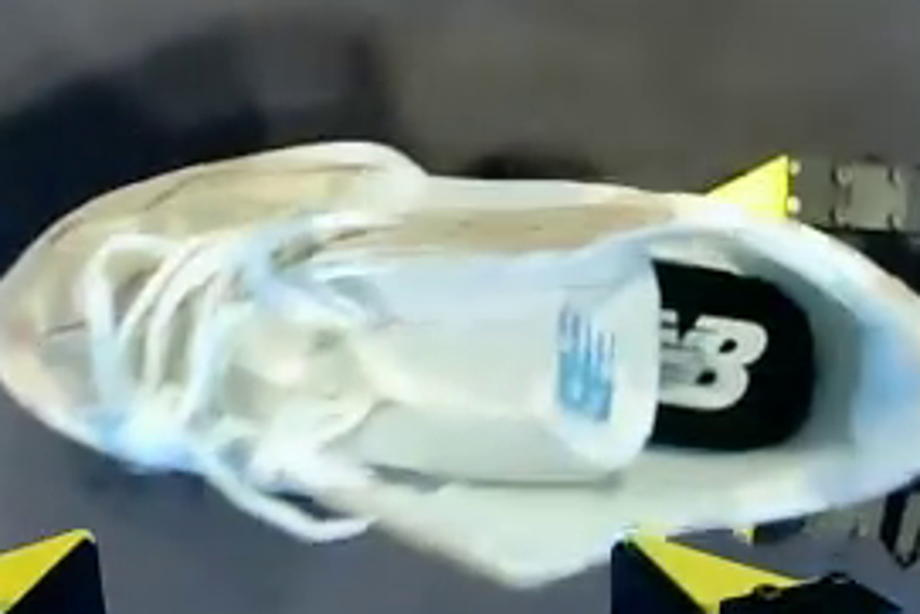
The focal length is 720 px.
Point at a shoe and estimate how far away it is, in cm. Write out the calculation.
Position in the image: (453, 364)
Edge pixels: (444, 555), (497, 182)
Size in the image = sqrt((497 - 444)**2 + (555 - 182)**2) = 377 px
Actual size ~ 9.1 cm
Depth = focal length * actual size / size in the image = 720 * 9.1 / 377 = 17.4 cm
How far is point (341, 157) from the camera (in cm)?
23.2
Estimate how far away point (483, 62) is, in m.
0.246
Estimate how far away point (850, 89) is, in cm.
22.9
